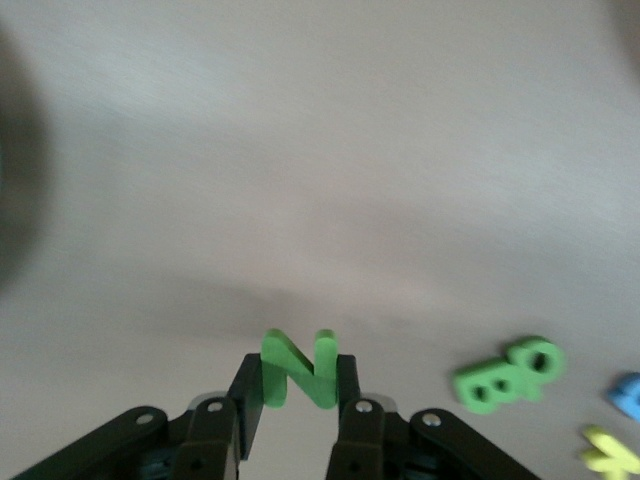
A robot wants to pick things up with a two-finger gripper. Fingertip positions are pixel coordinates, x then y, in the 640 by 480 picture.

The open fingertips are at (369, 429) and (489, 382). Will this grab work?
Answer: No

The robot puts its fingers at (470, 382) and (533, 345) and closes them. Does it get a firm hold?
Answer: No

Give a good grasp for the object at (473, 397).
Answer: [[443, 393], [571, 350]]

